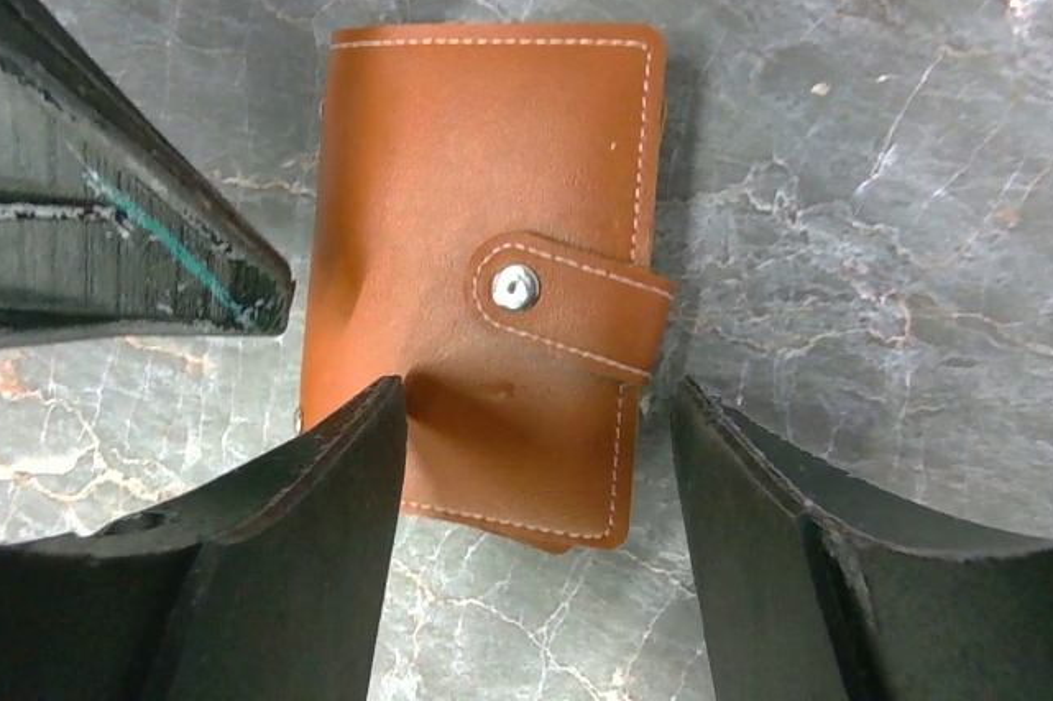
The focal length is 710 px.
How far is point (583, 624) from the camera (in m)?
0.16
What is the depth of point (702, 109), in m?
0.15
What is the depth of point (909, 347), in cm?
14.3
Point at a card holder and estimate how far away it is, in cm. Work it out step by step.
Position in the image: (490, 294)
Endpoints: (471, 524), (512, 25)
Size in pixels = √((512 - 471)² + (524 - 25)²) = 501 px
Real size ≈ 10.3 cm
Distance = focal length × real size / size in pixels = 710 × 10.3 / 501 = 14.6 cm
